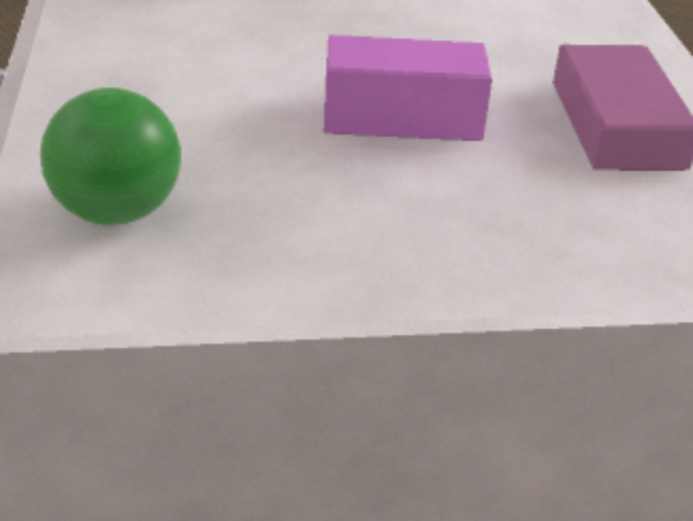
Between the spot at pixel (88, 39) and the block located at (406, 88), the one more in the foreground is the block located at (406, 88).
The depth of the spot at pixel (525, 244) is 37.0 cm.
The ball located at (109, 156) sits 33.5 cm from the camera.
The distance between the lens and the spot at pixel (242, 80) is 45.3 cm.
